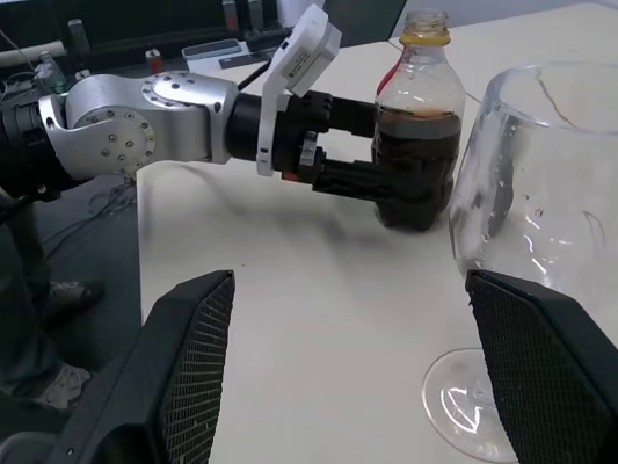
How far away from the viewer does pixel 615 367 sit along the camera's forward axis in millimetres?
63

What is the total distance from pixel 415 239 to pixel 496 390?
10.38 inches

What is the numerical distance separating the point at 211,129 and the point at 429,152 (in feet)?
0.509

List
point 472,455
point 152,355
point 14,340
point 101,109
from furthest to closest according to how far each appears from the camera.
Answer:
point 14,340
point 101,109
point 472,455
point 152,355

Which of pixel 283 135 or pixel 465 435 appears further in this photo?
pixel 283 135

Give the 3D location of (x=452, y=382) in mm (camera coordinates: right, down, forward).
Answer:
(82, 86, 254)

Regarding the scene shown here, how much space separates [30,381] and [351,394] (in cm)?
103.3

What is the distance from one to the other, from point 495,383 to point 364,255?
0.822 feet

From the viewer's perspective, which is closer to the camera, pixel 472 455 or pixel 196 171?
pixel 472 455

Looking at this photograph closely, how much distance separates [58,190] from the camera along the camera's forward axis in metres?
0.332

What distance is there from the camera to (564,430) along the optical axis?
0.215 feet

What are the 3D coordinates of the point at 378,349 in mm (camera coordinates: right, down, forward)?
(43, 73, 274)

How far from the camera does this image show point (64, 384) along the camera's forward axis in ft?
3.485

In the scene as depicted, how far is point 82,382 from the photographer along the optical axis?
3.609 ft

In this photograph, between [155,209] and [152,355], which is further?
[155,209]

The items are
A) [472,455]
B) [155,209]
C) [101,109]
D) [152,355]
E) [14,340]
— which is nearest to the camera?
[152,355]

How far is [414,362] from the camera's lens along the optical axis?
267mm

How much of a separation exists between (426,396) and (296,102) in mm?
206

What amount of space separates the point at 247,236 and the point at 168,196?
0.314 ft

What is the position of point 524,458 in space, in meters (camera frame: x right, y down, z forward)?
(0.038, 0.040, 0.077)

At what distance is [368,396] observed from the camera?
9.89 inches

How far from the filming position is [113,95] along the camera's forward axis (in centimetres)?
30.4

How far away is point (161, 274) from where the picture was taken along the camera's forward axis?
1.101 feet
